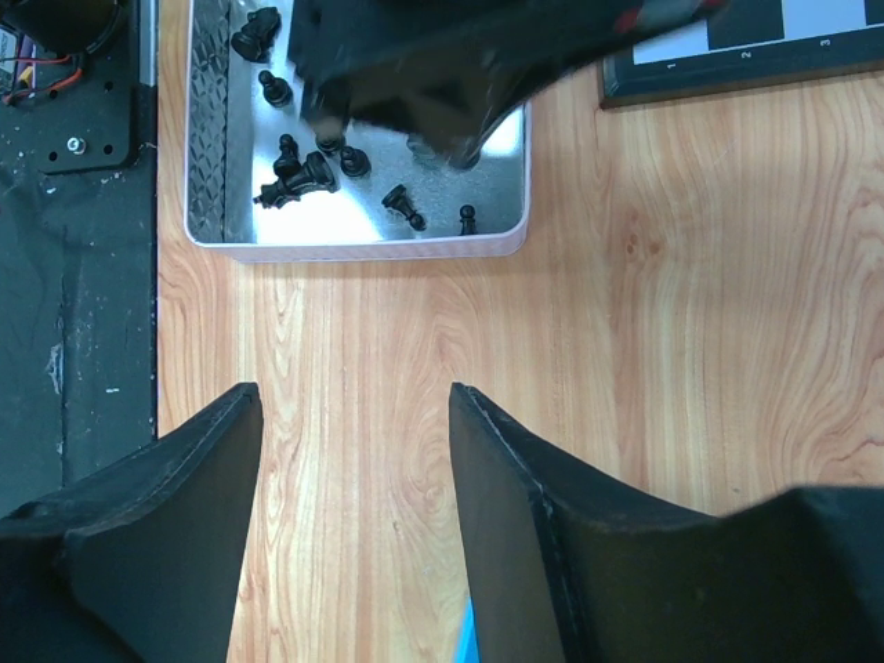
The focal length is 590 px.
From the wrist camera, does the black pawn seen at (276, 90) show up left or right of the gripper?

left

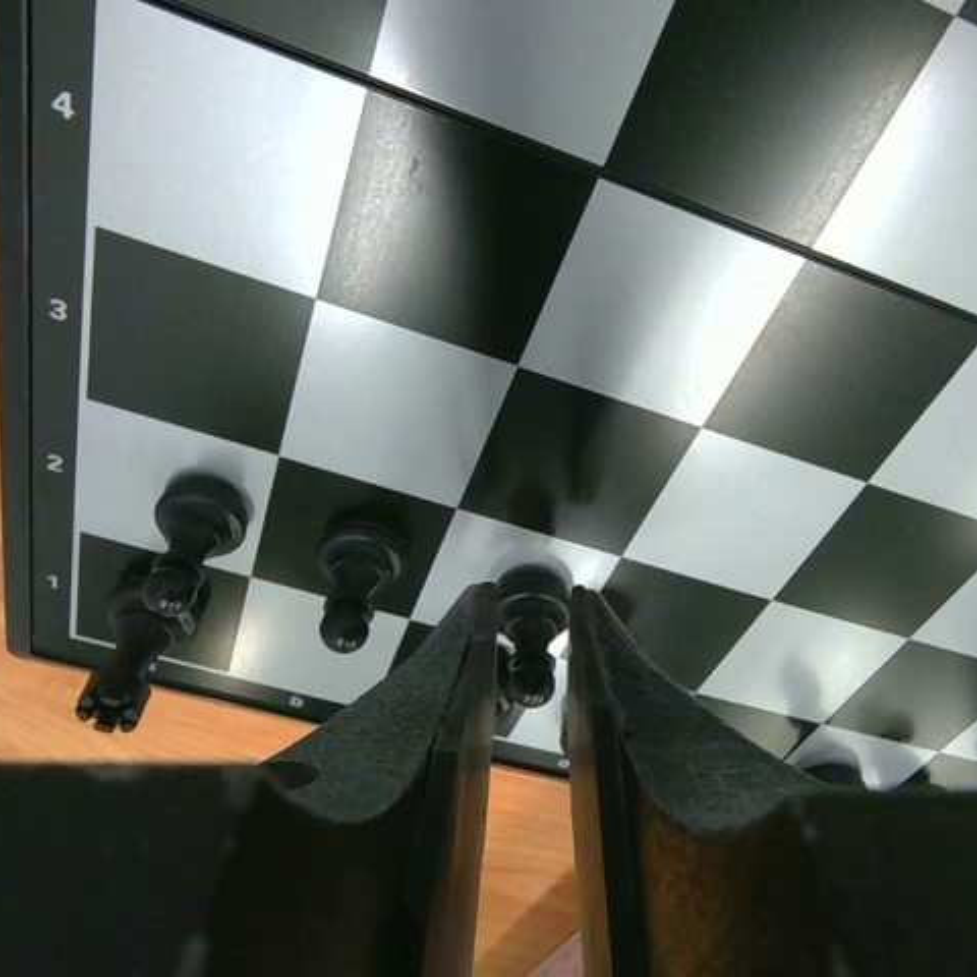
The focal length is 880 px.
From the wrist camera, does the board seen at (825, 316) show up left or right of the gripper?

right

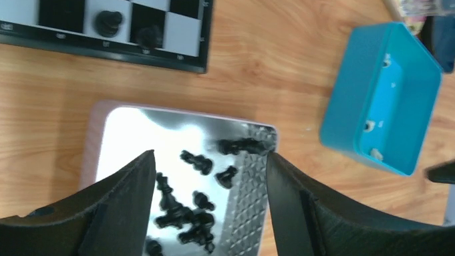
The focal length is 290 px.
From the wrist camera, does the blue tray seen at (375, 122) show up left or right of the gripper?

right

